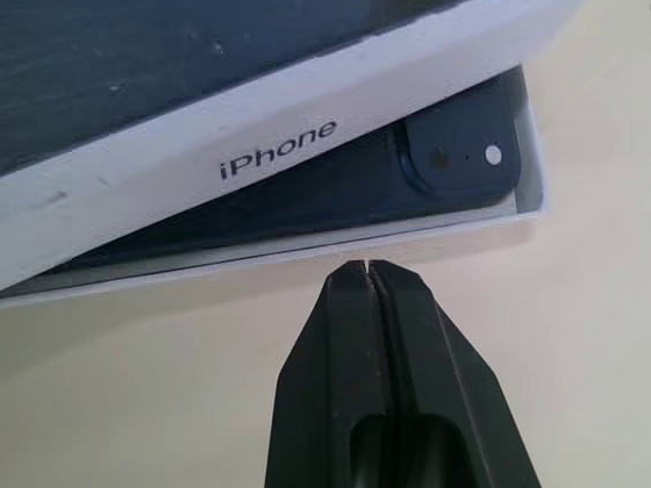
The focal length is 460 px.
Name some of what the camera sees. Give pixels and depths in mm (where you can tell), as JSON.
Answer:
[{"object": "white box", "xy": [472, 216]}, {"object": "navy phone", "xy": [449, 159], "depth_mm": 126}]

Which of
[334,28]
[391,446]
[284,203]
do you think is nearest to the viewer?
[391,446]

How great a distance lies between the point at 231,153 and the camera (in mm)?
89

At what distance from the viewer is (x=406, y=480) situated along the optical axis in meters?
0.063

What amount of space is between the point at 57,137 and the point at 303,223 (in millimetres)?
60

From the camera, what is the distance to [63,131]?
74mm

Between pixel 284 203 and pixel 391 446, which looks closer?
pixel 391 446

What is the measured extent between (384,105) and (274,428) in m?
0.070

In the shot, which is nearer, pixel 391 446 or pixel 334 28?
pixel 391 446

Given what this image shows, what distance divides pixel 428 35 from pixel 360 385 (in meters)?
0.069

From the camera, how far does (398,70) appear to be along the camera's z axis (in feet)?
0.299

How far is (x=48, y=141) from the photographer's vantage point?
0.074 meters

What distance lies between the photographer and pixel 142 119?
0.250 feet

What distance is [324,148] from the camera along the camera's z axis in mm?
105

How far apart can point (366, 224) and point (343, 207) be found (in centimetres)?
1.0

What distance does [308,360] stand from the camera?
67mm

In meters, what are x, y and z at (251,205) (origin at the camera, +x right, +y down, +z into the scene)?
(-0.018, -0.010, 0.114)

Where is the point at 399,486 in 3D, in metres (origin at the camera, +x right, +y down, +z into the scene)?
(0.010, 0.034, 0.064)
